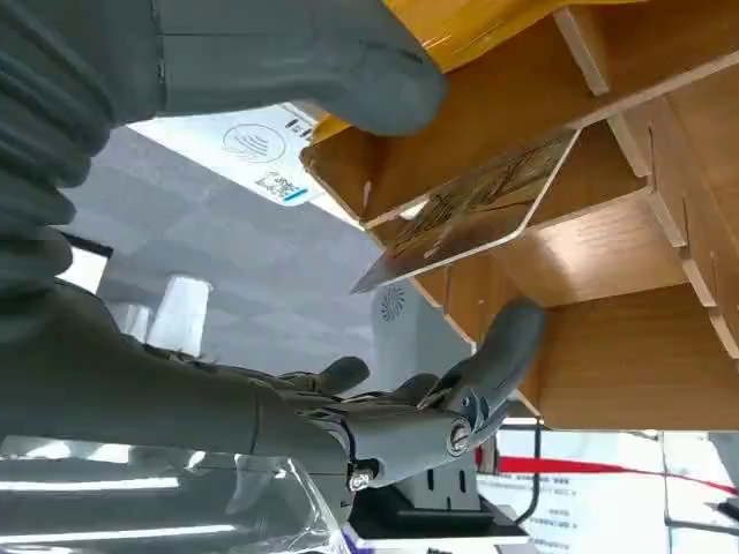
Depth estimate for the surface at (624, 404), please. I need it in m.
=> approx. 0.20 meters
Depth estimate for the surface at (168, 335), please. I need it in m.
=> approx. 2.92 meters
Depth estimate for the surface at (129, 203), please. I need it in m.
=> approx. 2.13 meters
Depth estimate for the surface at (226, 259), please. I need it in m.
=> approx. 2.60 meters
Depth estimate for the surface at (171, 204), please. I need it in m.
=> approx. 2.07 meters
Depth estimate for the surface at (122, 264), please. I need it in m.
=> approx. 2.94 meters
